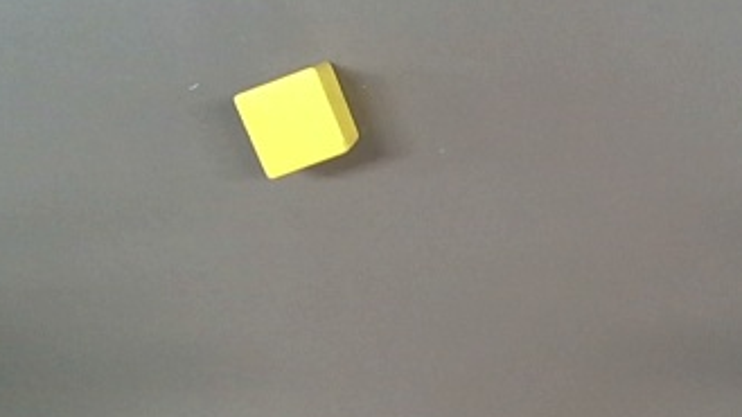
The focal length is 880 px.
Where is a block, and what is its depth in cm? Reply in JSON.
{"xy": [296, 116], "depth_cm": 47.8}
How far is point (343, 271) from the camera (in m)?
0.556
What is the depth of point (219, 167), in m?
0.538
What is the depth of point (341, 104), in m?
0.509
